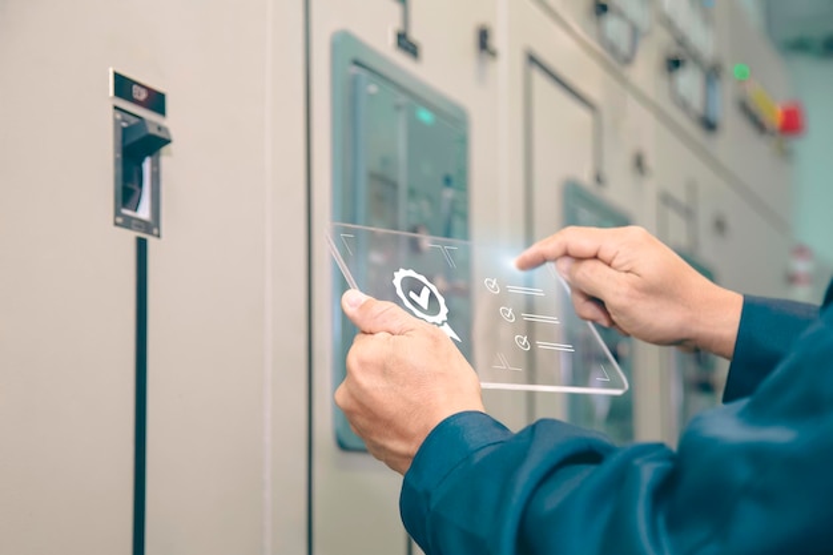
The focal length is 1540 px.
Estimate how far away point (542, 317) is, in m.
1.45
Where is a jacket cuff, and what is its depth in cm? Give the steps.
Position in the image: (443, 463)
Edge pixels: (402, 521), (482, 413)
Span in pixels = sqrt((482 - 402)**2 + (521 - 413)**2) = 134 px
Physical span ~ 10.3 cm
Distance = focal length * physical span / span in pixels = 1540 * 10.3 / 134 = 118.4 cm
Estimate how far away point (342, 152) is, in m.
1.56
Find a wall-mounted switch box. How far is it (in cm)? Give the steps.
Position in the image: (137, 156)
Edge pixels: (136, 81), (139, 232)
Span in pixels = sqrt((139 - 136)**2 + (232 - 81)**2) = 151 px
Physical span ~ 12.9 cm
Distance = focal length * physical span / span in pixels = 1540 * 12.9 / 151 = 131.6 cm
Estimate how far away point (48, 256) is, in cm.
124.3
